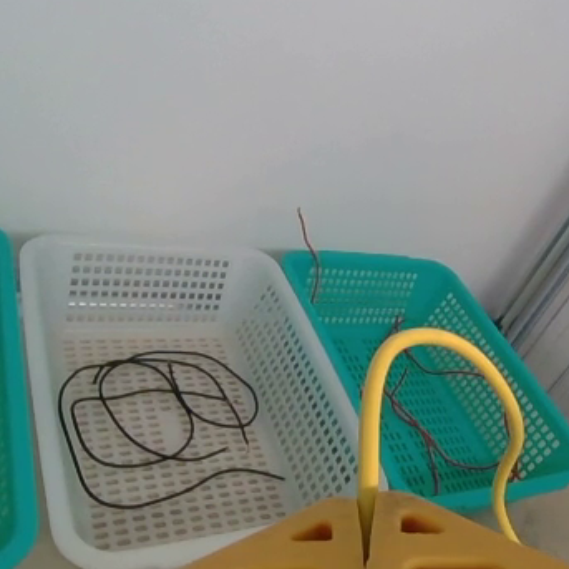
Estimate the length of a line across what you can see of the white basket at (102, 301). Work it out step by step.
True size ≈ 26.5 cm
Edges: (35, 416), (334, 372)
Size in the image = sqrt((334 - 35)^2 + (416 - 372)^2) = 302 px
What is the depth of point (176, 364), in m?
0.689
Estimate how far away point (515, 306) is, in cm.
105.6
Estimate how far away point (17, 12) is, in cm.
56.5
